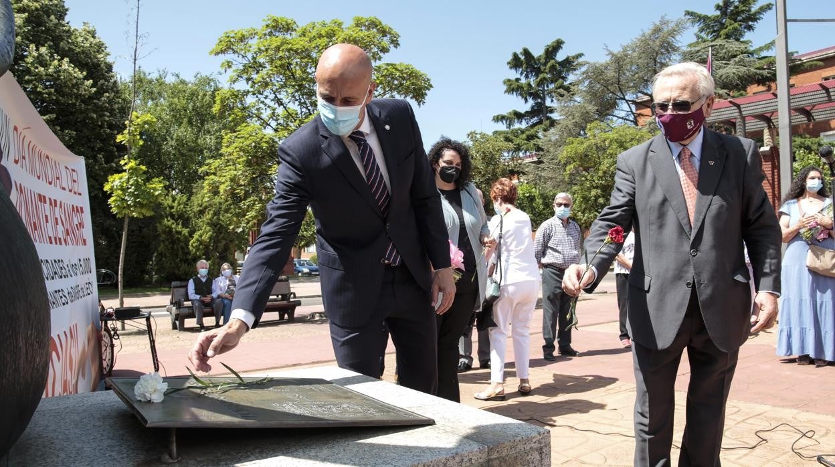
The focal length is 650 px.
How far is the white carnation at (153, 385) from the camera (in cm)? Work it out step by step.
Edges: (134, 387), (168, 387)
True size: about 10.6 cm
Size in pixels = 168 - 134 = 34 px
Distance from the camera = focal length * true size / size in pixels = 650 * 10.6 / 34 = 202.6 cm
